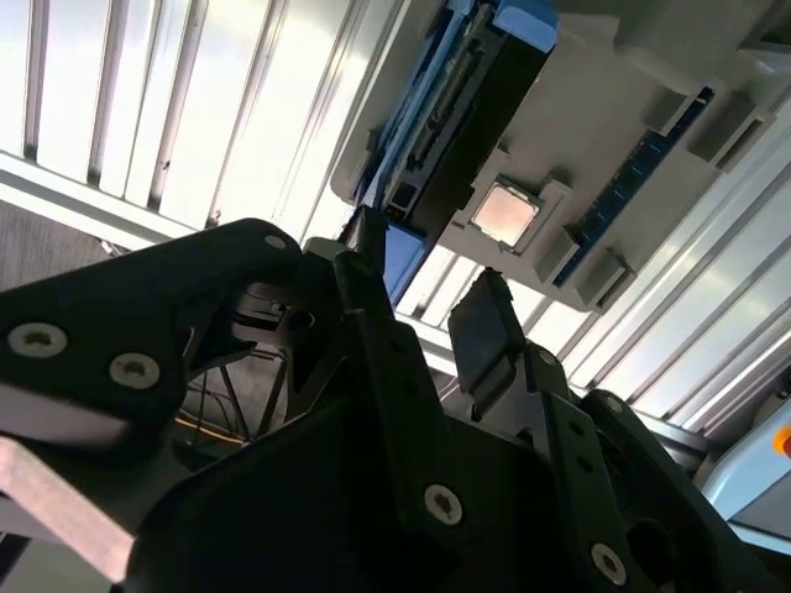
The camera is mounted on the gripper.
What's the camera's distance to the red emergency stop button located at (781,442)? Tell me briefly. The camera is 372 mm from the red emergency stop button located at (781,442).
